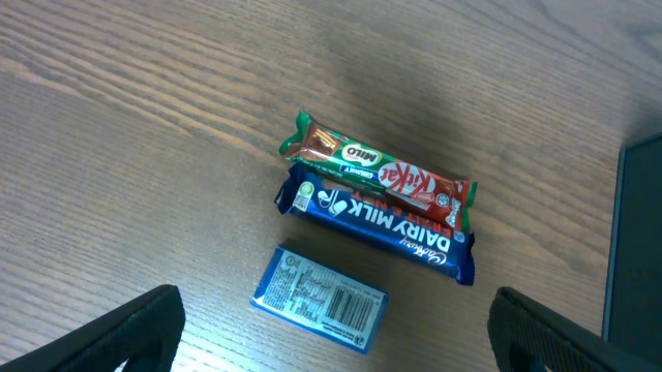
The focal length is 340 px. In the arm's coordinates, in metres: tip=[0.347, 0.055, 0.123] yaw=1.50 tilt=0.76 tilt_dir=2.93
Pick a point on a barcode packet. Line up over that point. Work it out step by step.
Barcode packet: at (327, 303)
Spot straight below the gripper: (306, 295)
Error right in the image ≈ 0.013 m
Error up in the image ≈ -0.005 m
Image right, in the arm's axes = (cos(yaw), sin(yaw)) = (cos(1.50), sin(1.50)) = (0.071, 0.997)
Image up, in the arm's axes = (-sin(yaw), cos(yaw)) = (-0.997, 0.071)
Move = error right * image right + error up * image up = 0.013 * (0.071, 0.997) + (-0.005) * (-0.997, 0.071) = (0.006, 0.013) m
Goal = tip + move = (0.347, 0.055) + (0.006, 0.013) = (0.353, 0.068) m
Length of the move = sqrt(0.006^2 + 0.013^2) = 0.014 m
Lined up already (within 0.02 m)? 0.014 < 0.02, so yes
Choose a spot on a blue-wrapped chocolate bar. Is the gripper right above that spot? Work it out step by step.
Blue-wrapped chocolate bar: at (311, 197)
Spot straight below the gripper: (306, 295)
Error right in the image ≈ 0.002 m
Error up in the image ≈ 0.061 m
Image right, in the arm's axes = (cos(yaw), sin(yaw)) = (cos(1.50), sin(1.50)) = (0.071, 0.997)
Image up, in the arm's axes = (-sin(yaw), cos(yaw)) = (-0.997, 0.071)
Move = error right * image right + error up * image up = 0.002 * (0.071, 0.997) + 0.061 * (-0.997, 0.071) = (-0.061, 0.006) m
Goal = tip + move = (0.347, 0.055) + (-0.061, 0.006) = (0.286, 0.061) m
Length of the move = sqrt((-0.061)^2 + 0.006^2) = 0.061 m
Lined up (within 0.02 m)? 0.061 >= 0.02, so no
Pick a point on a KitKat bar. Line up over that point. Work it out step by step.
KitKat bar: at (438, 196)
Spot straight below the gripper: (306, 295)
Error right in the image ≈ 0.088 m
Error up in the image ≈ 0.064 m
Image right, in the arm's axes = (cos(yaw), sin(yaw)) = (cos(1.50), sin(1.50)) = (0.071, 0.997)
Image up, in the arm's axes = (-sin(yaw), cos(yaw)) = (-0.997, 0.071)
Move = error right * image right + error up * image up = 0.088 * (0.071, 0.997) + 0.064 * (-0.997, 0.071) = (-0.058, 0.092) m
Goal = tip + move = (0.347, 0.055) + (-0.058, 0.092) = (0.289, 0.147) m
Length of the move = sqrt((-0.058)^2 + 0.092^2) = 0.109 m
Lined up already (within 0.02 m)? 0.109 >= 0.02, so no
